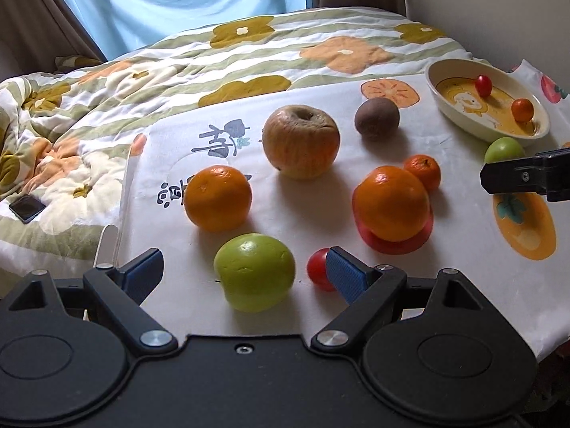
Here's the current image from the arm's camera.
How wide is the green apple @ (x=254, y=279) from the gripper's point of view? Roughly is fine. I'd put it at 5 cm.
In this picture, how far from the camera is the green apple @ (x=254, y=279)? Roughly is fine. Its depth is about 18 cm.
